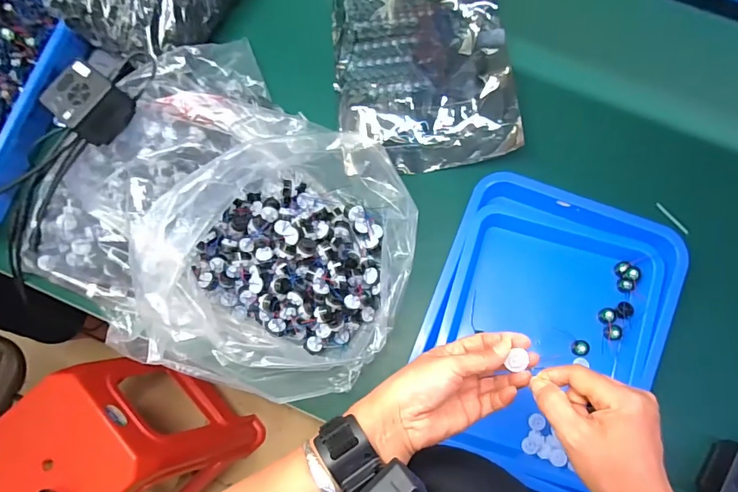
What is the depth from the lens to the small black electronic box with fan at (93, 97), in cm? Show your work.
Edges: (57, 76), (121, 132)
True size across the view ≈ 10.8 cm
Size in pixels = √((121 - 57)² + (132 - 76)²) = 85 px
Focal length ≈ 430 px
Distance = focal length · true size / size in pixels = 430 · 10.8 / 85 = 54.6 cm
